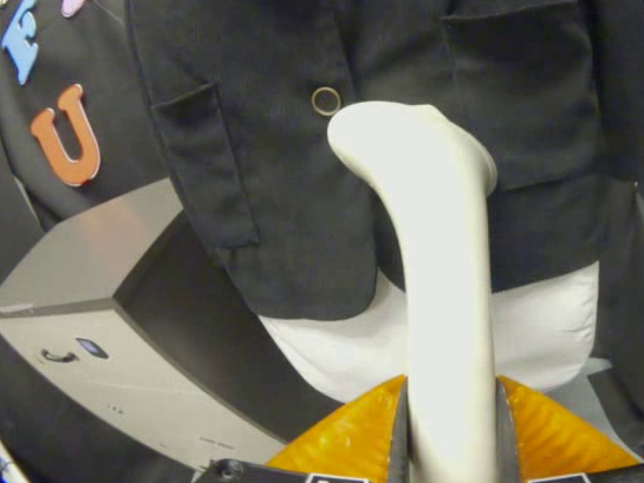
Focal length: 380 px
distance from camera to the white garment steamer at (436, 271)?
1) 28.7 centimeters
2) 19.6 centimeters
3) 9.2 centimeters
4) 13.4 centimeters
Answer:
4
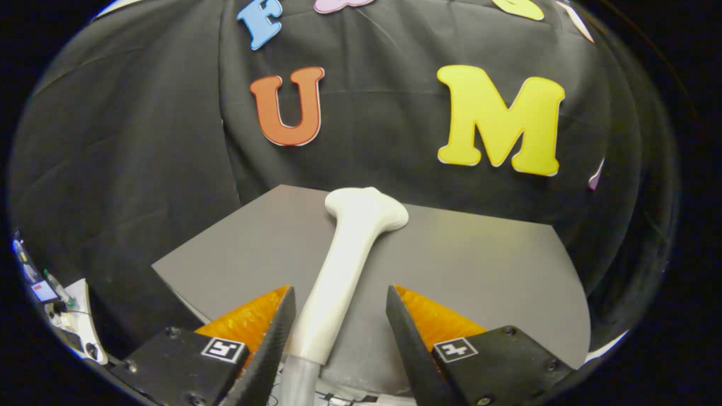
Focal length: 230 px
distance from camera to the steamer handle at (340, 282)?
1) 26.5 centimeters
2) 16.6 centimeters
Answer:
2
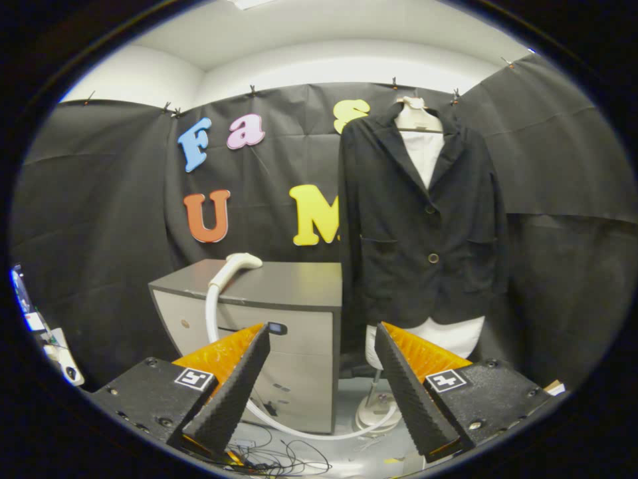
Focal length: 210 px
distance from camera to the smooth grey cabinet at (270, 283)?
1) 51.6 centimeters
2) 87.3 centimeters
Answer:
1
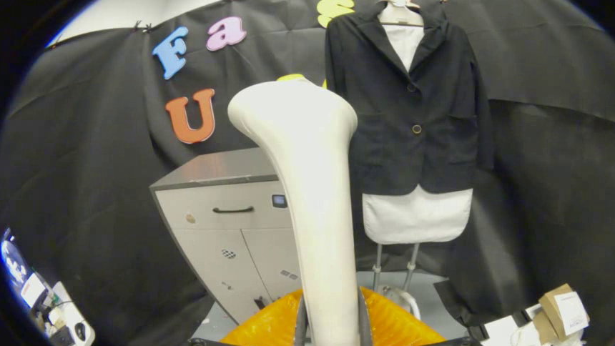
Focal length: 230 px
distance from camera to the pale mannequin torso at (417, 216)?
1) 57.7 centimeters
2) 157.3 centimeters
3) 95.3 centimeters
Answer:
1
